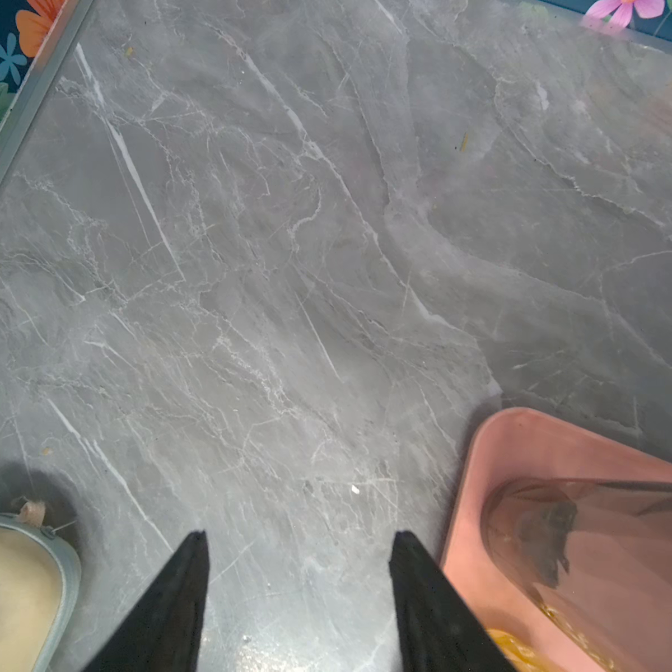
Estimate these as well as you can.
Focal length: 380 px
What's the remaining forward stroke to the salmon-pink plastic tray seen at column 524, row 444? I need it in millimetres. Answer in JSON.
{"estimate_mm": 130}
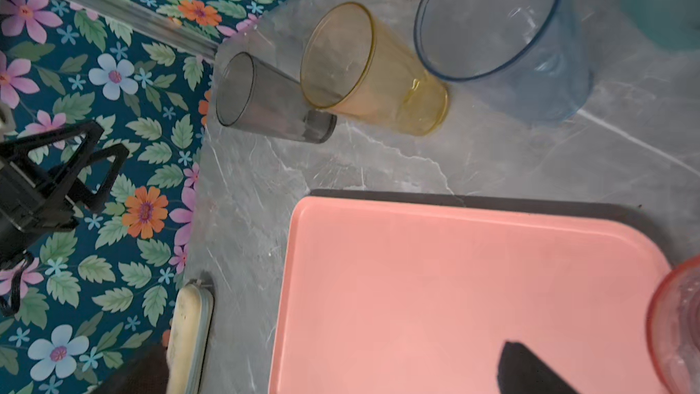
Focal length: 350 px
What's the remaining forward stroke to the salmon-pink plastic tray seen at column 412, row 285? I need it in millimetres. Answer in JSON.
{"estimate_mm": 196}
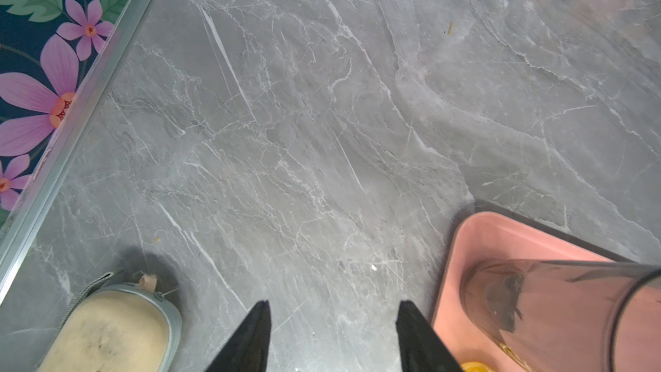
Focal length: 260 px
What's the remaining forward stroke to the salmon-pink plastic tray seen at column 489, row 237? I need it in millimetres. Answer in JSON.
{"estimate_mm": 133}
